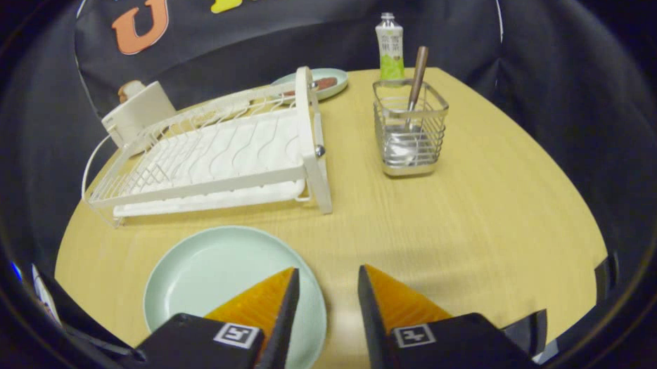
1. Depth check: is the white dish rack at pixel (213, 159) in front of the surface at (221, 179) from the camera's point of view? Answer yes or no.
no
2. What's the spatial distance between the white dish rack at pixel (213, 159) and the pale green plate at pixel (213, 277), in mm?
231 millimetres
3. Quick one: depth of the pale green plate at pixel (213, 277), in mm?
201 millimetres
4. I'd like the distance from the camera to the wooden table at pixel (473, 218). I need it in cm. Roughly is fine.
21 centimetres
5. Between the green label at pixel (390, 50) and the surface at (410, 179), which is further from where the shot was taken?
the green label at pixel (390, 50)
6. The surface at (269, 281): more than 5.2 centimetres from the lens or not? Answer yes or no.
yes
